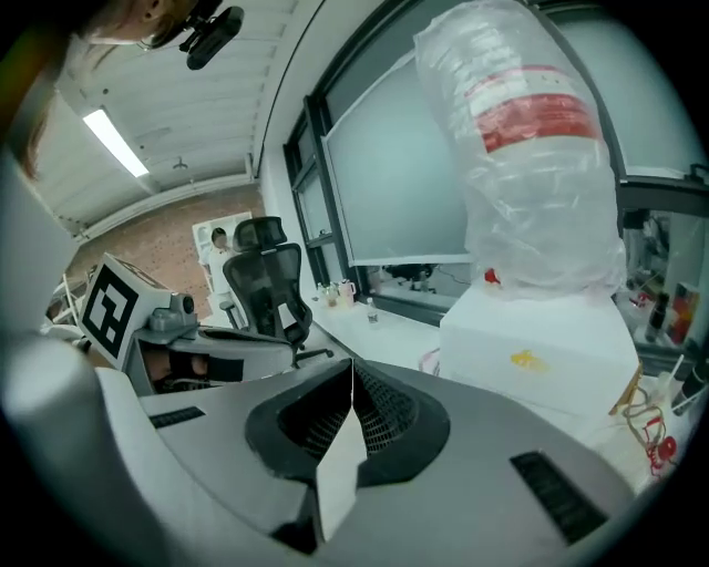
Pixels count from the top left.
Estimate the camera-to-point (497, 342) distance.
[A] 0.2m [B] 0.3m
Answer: [A]
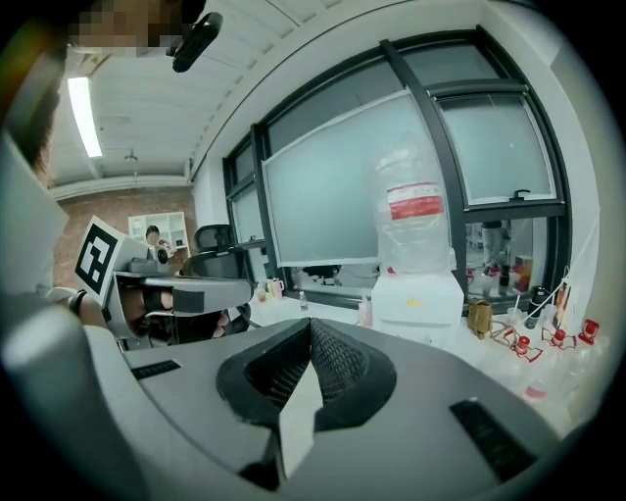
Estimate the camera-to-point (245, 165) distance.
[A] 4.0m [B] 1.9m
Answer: [B]
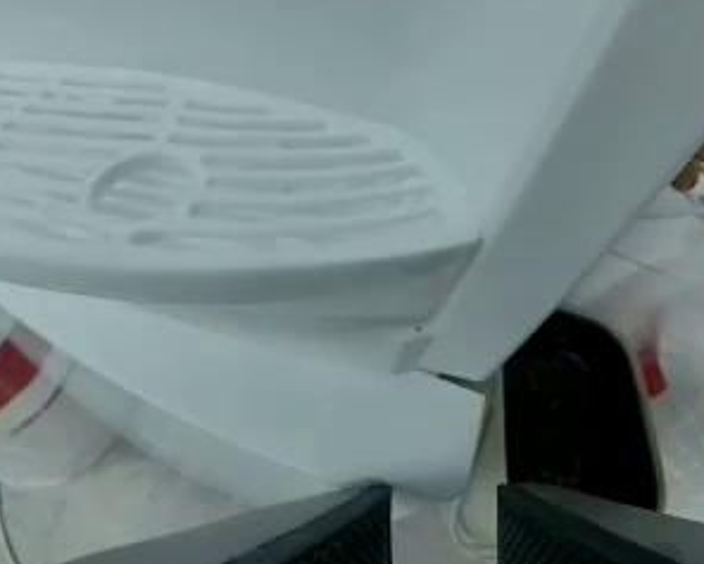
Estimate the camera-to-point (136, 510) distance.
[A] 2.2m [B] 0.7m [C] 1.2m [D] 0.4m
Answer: [D]
